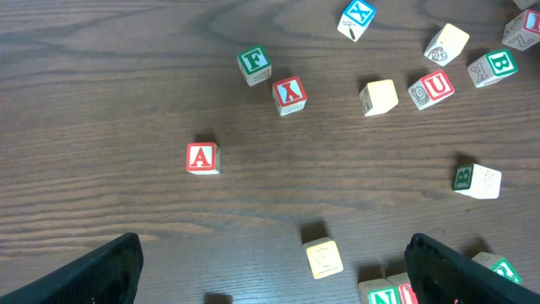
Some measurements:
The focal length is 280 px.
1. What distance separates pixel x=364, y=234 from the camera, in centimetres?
30.5 centimetres
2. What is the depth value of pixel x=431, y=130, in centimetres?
32.7 centimetres
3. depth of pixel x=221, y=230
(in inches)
12.0 inches
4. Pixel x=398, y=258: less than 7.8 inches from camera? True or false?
False
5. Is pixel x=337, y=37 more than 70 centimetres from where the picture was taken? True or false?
False
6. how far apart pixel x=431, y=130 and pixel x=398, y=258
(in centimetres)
15.5 centimetres
